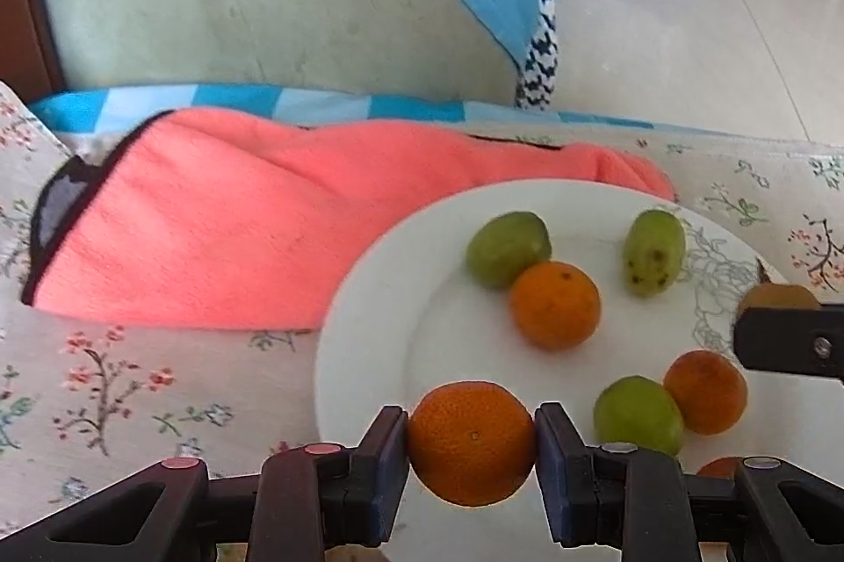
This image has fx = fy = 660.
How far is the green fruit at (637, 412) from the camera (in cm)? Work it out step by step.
Actual size ≈ 3.0 cm
Edge pixels: (594, 405), (682, 420)
Size in pixels = √((682 - 594)² + (420 - 405)²) = 89 px
Distance from the camera = focal length × actual size / size in pixels = 660 × 3.0 / 89 = 22.2 cm
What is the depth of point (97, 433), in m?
0.21
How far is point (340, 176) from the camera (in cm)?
28.3
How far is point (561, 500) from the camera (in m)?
0.10
